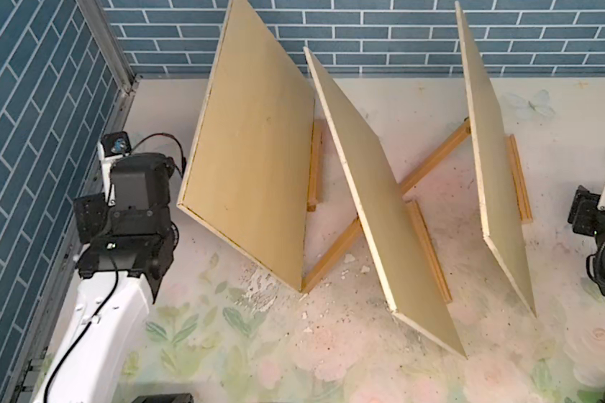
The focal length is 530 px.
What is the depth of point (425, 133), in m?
1.149
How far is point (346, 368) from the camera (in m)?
0.831
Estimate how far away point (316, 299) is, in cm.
90.5
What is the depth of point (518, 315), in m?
0.886
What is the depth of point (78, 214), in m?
0.702
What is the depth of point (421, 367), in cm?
83.0
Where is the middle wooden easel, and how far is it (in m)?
(312, 199), 0.966 m
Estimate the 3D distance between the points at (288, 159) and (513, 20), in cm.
57.3
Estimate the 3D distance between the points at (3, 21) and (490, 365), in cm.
95.0
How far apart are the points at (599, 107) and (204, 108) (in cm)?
87.9
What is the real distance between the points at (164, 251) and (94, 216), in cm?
16.6
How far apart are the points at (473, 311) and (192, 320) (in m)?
0.470
